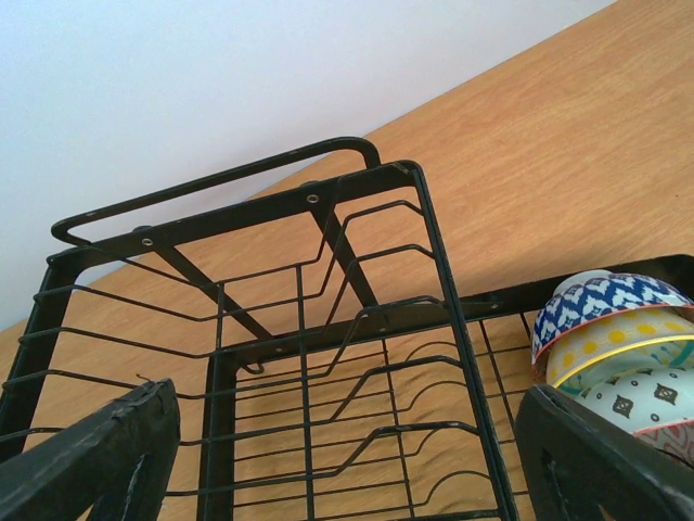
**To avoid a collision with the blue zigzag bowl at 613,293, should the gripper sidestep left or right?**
left

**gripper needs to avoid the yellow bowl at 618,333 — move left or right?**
left

